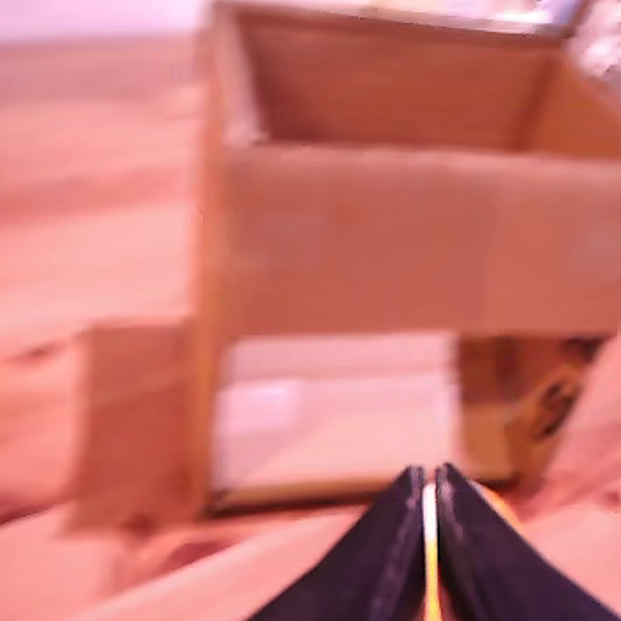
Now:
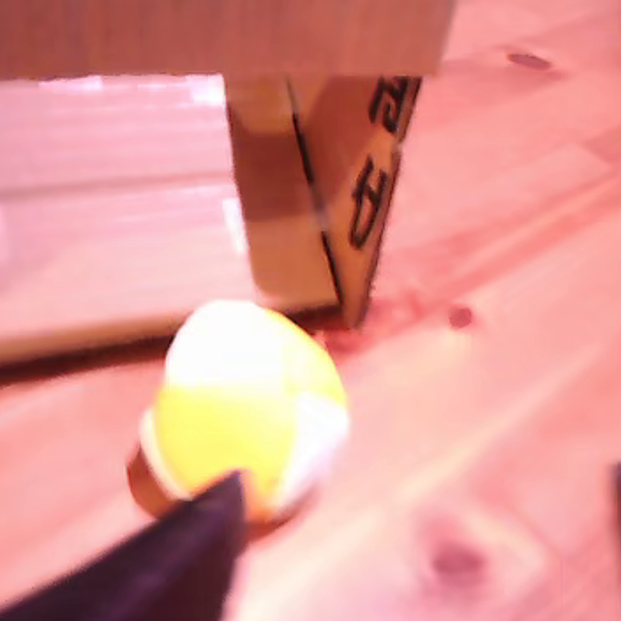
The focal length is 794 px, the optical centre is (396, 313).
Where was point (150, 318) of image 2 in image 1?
[381, 476]
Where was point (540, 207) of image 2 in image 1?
out of view
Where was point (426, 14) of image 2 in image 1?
[616, 300]
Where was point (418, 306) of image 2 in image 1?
[576, 486]
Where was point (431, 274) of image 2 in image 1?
[590, 457]
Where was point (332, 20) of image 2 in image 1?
[551, 303]
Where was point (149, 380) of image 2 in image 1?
hidden
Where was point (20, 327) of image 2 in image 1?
[295, 474]
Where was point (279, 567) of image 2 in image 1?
out of view
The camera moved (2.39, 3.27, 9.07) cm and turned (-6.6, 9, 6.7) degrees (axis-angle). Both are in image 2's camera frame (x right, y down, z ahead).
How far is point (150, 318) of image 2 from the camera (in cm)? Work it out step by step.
Match in image 1: (381, 476)
Lens distortion: small
With the camera's turn undone = (381, 476) rotated by (6.6, -9, -6.7) degrees = (270, 392)
Shift in x = 270 − 150 = 120 px
Pixels from centre = 270 − 396 = -126 px
Depth = (focal length × move right − pixels from centre × move ahead) ÷ shift = (794 × 2.39 − (-126) × 9.07) ÷ 120 = (1897.66 − (-1142.82)) ÷ 120 = 3040.48 ÷ 120 = 25.3 cm
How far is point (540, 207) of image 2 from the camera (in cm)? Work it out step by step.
Match in image 1: out of view, so can't triangulate
Depth by eye ≈ 36.7 cm
